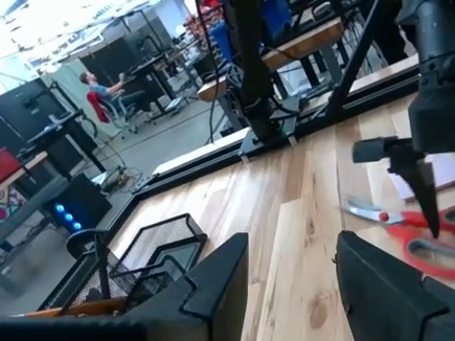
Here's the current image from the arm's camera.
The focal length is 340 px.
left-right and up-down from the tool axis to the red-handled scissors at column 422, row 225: Right: 151 millimeters; down: 99 millimeters.
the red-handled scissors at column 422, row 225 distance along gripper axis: 224 millimeters.
